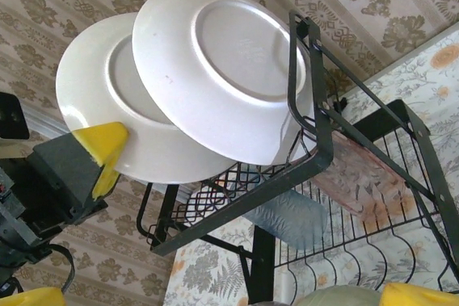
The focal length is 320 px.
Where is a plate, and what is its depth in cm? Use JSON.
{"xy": [100, 89], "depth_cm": 26.4}
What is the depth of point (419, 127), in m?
0.397
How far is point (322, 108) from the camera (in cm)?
24.9
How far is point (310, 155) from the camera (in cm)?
22.5
